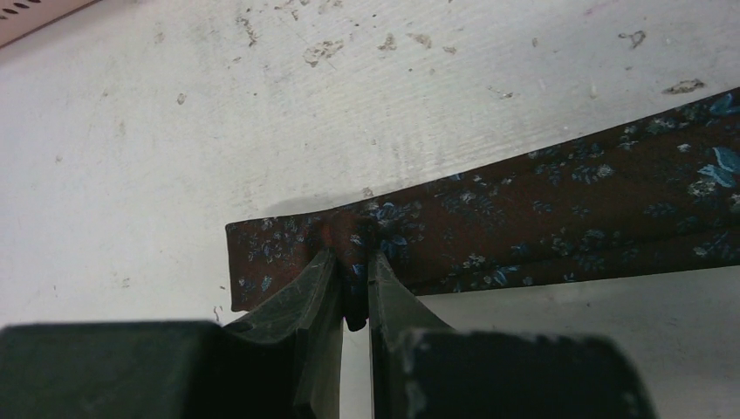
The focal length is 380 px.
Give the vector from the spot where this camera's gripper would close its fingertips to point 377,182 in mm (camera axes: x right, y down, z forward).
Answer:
(9, -31, 24)

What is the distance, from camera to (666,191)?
117mm

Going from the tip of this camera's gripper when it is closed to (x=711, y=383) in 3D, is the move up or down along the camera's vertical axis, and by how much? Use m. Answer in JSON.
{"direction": "down", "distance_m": 0.039}

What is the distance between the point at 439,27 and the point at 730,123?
0.11 meters

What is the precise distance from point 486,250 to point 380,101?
0.269ft

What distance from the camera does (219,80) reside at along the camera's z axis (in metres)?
0.22

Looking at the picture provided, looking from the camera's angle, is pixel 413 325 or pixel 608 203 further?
pixel 608 203

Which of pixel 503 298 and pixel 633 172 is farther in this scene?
pixel 503 298

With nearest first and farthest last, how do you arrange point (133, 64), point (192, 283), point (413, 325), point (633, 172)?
1. point (413, 325)
2. point (633, 172)
3. point (192, 283)
4. point (133, 64)

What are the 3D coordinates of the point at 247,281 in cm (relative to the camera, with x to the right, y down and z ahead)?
(-5.2, 2.9, 16.3)

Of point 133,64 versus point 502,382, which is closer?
point 502,382

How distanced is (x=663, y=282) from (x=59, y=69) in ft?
1.30

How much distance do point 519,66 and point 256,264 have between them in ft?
0.44

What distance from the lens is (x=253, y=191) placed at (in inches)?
8.06

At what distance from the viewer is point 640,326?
0.13 metres

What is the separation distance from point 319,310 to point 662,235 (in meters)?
0.11

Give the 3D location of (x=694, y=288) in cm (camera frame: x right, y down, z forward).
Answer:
(10.9, 2.5, 12.5)

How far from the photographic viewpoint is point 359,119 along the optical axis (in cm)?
17.8

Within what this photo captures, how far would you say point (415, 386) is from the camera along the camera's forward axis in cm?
3.0

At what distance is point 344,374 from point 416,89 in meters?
0.14

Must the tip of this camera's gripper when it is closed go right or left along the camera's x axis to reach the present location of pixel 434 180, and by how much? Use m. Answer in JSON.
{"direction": "right", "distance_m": 0.034}

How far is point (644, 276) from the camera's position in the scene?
5.14 inches

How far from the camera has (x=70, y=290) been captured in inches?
10.96

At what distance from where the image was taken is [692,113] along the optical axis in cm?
12.0

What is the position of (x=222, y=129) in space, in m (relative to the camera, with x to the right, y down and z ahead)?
(-0.083, -0.048, 0.214)

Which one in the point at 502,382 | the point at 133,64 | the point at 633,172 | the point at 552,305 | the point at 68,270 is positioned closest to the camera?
the point at 502,382

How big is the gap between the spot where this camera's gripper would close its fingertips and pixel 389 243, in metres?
0.02
